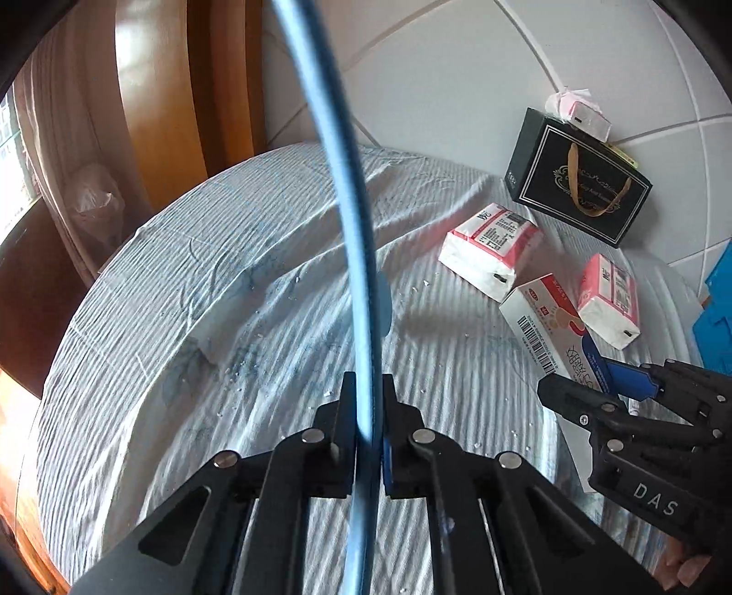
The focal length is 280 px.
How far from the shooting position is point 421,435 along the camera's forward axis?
7.2 centimetres

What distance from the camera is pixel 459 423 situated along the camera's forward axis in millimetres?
200

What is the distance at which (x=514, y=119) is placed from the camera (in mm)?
412

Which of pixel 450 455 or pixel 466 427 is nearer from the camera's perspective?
pixel 450 455

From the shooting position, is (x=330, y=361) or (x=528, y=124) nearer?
(x=330, y=361)

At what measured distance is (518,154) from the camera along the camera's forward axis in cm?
42.8

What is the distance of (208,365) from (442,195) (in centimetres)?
41.1

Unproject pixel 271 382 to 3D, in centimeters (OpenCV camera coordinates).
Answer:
(-7.5, 5.9, 21.2)

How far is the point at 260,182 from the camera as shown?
16.37 inches

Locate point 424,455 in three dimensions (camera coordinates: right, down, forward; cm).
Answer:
(1.6, 3.9, 6.6)

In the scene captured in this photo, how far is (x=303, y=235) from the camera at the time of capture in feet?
1.08

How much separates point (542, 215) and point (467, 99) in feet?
0.91

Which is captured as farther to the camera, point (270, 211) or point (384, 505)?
point (270, 211)

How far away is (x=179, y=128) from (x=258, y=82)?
214 millimetres

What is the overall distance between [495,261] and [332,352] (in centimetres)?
17.8

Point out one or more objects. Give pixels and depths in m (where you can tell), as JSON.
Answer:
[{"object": "blue three-armed boomerang", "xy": [362, 293]}, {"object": "black gift bag", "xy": [579, 188], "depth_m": 0.362}, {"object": "worktop", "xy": [256, 293], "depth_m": 0.267}]

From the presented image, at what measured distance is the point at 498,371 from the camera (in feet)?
0.76

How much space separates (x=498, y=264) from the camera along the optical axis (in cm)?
25.2
